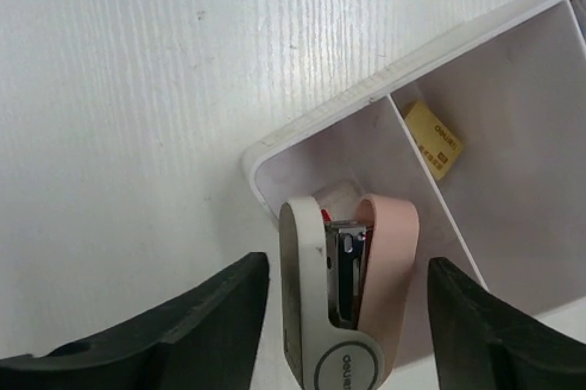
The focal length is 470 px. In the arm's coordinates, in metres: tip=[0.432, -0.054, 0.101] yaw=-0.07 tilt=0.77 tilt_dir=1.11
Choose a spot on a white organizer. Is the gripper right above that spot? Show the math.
White organizer: at (583, 186)
Spot straight below the gripper: (345, 264)
Offset right in the picture ≈ 0.082 m
Offset up in the picture ≈ 0.024 m
Picture right, in the arm's axes = (cos(yaw), sin(yaw)) = (cos(-0.07), sin(-0.07)) = (0.998, -0.070)
Picture up, in the arm's axes = (-sin(yaw), cos(yaw)) = (0.070, 0.998)
Move = offset right × picture right + offset up × picture up = 0.082 × (0.998, -0.070) + 0.024 × (0.070, 0.998) = (0.084, 0.018) m
New position = tip + move = (0.432, -0.054) + (0.084, 0.018) = (0.516, -0.036) m
Distance to move = √(0.084² + 0.018²) = 0.086 m
Lined up (within 0.02 m)? 0.086 ≥ 0.02, so no
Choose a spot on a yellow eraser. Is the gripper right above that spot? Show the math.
Yellow eraser: at (440, 148)
Spot straight below the gripper: (345, 264)
Offset right in the picture ≈ 0.064 m
Offset up in the picture ≈ 0.034 m
Picture right, in the arm's axes = (cos(yaw), sin(yaw)) = (cos(-0.07), sin(-0.07)) = (0.998, -0.070)
Picture up, in the arm's axes = (-sin(yaw), cos(yaw)) = (0.070, 0.998)
Move = offset right × picture right + offset up × picture up = 0.064 × (0.998, -0.070) + 0.034 × (0.070, 0.998) = (0.066, 0.029) m
New position = tip + move = (0.432, -0.054) + (0.066, 0.029) = (0.498, -0.025) m
Distance to move = √(0.066² + 0.029²) = 0.072 m
Lined up (within 0.02 m)? 0.072 ≥ 0.02, so no
